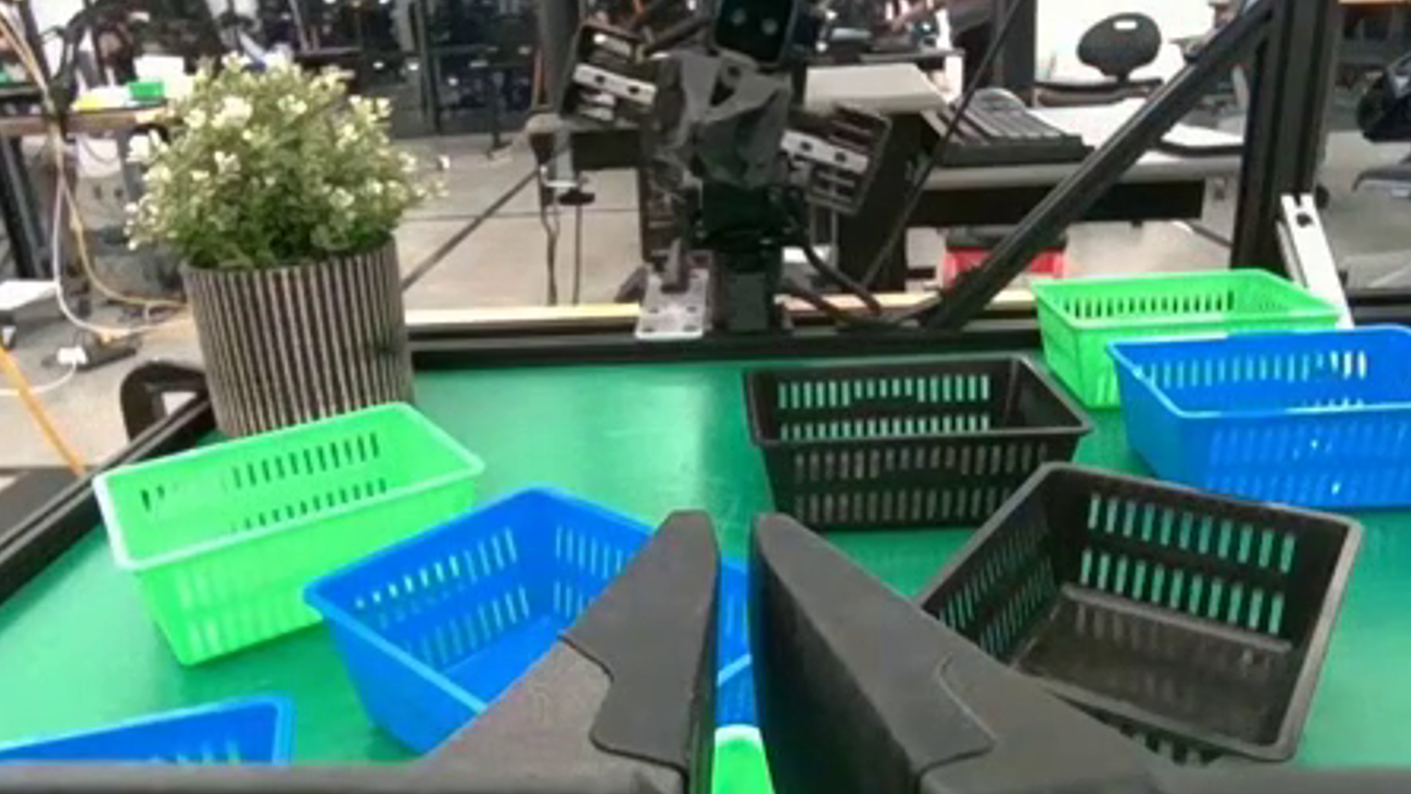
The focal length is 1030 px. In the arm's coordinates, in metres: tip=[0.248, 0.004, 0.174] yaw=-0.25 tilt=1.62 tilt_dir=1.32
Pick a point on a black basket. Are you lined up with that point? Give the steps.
Black basket: at (903, 444)
Where the gripper would land if it went straight down: below the picture
Error right in the picture ≈ 0.100 m
Error up in the picture ≈ 0.334 m
Picture right, in the arm's axes = (cos(yaw), sin(yaw)) = (cos(-0.25), sin(-0.25)) = (0.969, -0.247)
Picture up, in the arm's axes = (-sin(yaw), cos(yaw)) = (0.247, 0.969)
Move = error right × picture right + error up × picture up = 0.100 × (0.969, -0.247) + 0.334 × (0.247, 0.969) = (0.179, 0.299) m
New position = tip + move = (0.248, 0.004) + (0.179, 0.299) = (0.427, 0.303) m
Distance to move = √(0.179² + 0.299²) = 0.348 m
Lined up (within 0.02 m)? 0.348 ≥ 0.02, so no
